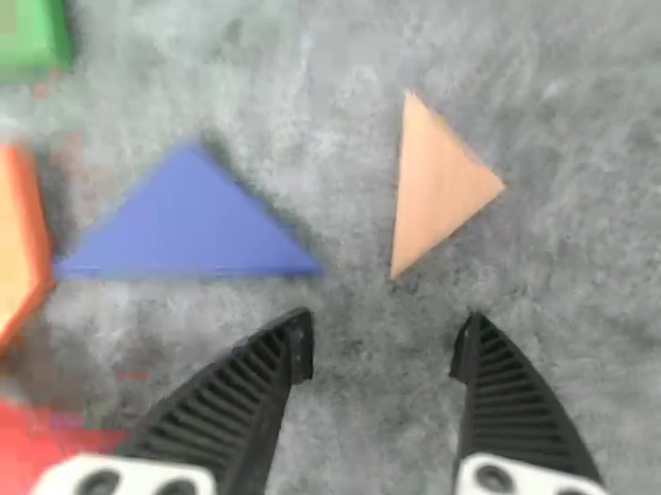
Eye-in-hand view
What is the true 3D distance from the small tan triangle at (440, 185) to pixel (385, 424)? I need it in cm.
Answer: around 6.4 cm
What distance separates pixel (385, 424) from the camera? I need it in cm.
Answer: around 12.3 cm
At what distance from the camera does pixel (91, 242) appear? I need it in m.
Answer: around 0.113 m
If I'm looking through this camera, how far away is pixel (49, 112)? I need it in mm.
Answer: around 117 mm
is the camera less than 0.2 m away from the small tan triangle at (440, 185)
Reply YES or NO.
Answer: YES
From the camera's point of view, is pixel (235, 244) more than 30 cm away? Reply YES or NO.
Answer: NO
